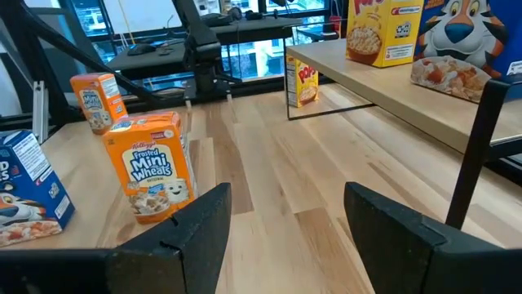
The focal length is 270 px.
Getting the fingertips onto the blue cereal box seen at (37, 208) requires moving 27.0 centimetres left, 11.3 centimetres down and 15.6 centimetres forward.
